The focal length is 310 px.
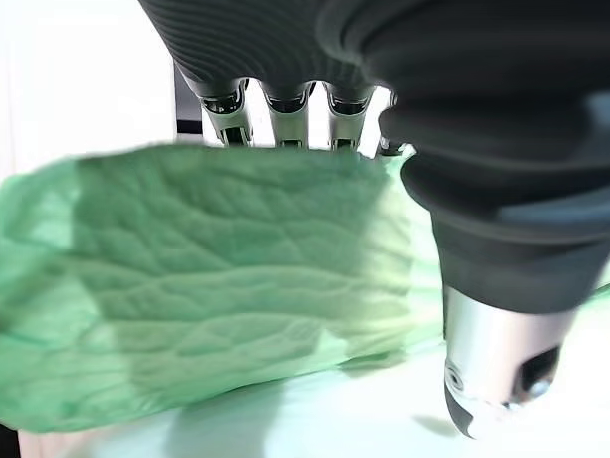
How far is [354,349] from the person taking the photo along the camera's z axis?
10.9cm

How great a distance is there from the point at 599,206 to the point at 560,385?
15.1cm

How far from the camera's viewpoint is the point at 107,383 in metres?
0.09

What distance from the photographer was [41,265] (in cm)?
8.6

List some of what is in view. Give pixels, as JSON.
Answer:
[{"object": "green leaf", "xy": [220, 283]}]

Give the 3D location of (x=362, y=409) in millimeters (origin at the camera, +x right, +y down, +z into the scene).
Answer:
(18, 58, 96)

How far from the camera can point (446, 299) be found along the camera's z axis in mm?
64

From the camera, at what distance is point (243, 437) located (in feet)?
0.30

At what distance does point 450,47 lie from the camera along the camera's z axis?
42mm

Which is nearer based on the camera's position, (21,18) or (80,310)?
(80,310)

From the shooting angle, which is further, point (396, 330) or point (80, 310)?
point (396, 330)

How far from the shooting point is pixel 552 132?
0.128 ft

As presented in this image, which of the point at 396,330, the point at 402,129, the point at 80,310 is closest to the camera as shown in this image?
the point at 402,129

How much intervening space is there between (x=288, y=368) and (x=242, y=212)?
5.5 cm

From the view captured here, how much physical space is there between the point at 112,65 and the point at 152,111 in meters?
0.02

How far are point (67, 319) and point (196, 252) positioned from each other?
0.04m

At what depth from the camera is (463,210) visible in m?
0.05

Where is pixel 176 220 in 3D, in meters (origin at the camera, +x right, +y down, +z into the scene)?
(-0.039, -0.002, 0.098)
